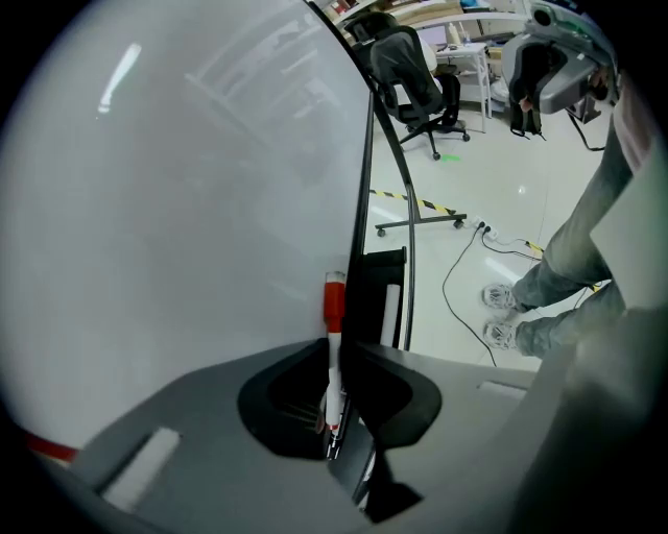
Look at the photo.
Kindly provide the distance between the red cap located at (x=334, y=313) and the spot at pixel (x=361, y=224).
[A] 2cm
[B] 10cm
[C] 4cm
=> B
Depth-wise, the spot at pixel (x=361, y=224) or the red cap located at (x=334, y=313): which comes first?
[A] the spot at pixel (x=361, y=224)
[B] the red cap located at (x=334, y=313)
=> B
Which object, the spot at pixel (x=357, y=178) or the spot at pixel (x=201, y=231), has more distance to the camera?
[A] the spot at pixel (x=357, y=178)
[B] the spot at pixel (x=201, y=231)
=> A
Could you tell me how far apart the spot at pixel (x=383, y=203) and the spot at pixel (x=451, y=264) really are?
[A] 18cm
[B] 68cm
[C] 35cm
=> B
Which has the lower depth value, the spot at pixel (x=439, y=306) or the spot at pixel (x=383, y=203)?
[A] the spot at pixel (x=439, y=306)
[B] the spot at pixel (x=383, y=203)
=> A
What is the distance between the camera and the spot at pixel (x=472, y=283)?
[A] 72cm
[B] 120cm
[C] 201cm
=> A
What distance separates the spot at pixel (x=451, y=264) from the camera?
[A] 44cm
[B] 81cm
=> B
